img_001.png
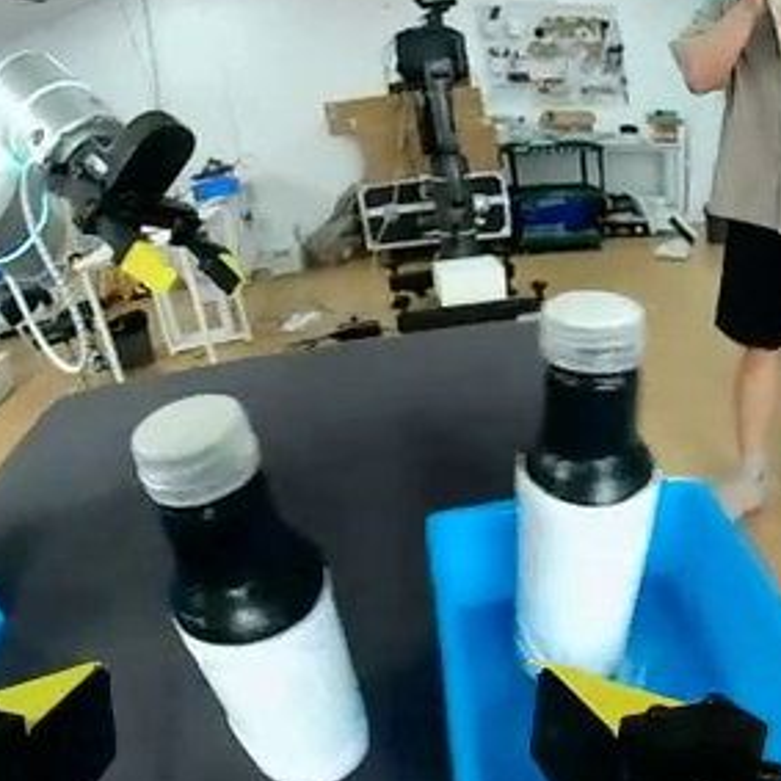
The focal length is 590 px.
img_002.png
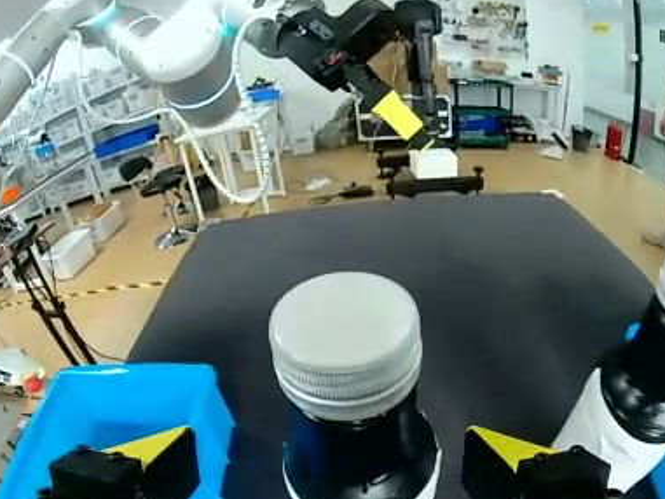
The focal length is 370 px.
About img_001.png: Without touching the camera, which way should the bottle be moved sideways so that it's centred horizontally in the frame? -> Right.
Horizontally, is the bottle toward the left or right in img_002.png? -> Right.
